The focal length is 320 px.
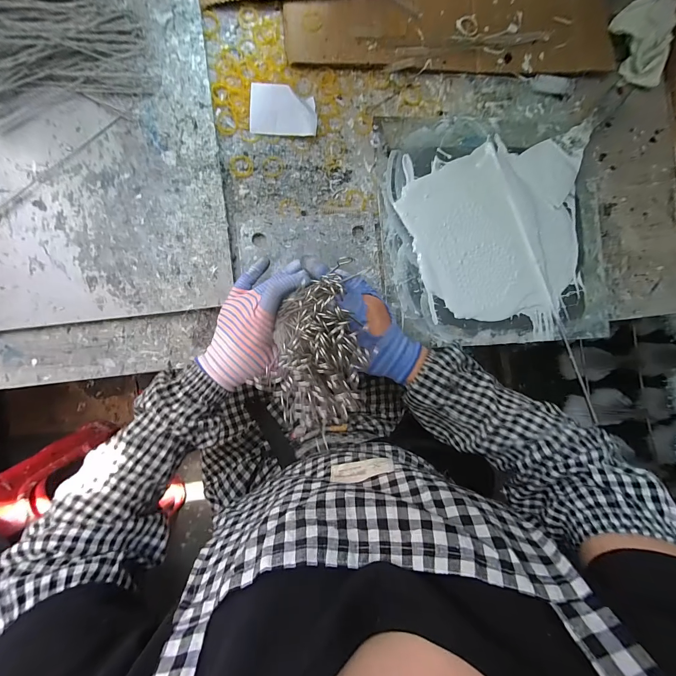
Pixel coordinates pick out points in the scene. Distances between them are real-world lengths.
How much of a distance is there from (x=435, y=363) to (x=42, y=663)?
389 millimetres

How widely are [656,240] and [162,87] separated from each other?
759mm

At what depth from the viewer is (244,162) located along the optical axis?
447 millimetres

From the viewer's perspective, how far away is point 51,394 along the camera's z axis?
966 millimetres

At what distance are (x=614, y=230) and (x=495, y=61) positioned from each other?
0.314 m

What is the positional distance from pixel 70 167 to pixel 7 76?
0.110 meters

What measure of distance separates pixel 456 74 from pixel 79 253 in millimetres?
587

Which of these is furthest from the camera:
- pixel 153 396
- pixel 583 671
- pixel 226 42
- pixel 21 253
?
pixel 226 42

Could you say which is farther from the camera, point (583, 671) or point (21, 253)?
point (21, 253)

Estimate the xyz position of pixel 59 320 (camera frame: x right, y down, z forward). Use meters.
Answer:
(-0.355, -0.022, 0.393)

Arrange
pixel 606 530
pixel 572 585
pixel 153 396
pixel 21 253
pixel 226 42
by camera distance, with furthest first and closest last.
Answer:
1. pixel 226 42
2. pixel 21 253
3. pixel 153 396
4. pixel 606 530
5. pixel 572 585

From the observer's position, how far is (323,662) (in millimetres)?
165

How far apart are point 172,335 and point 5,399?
3.166 feet

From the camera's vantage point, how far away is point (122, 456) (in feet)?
1.004

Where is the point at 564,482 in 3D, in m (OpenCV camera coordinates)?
(0.224, 0.144, 0.325)

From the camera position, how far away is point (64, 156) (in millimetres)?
400

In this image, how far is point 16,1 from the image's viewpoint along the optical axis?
0.371 metres

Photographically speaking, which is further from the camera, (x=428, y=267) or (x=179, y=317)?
(x=428, y=267)

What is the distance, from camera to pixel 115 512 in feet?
0.936

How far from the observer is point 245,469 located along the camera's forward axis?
0.455 m

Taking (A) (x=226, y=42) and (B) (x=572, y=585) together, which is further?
(A) (x=226, y=42)

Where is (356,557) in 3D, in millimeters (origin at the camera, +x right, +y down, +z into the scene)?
(12, 158, 225)

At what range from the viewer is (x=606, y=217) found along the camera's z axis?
522mm
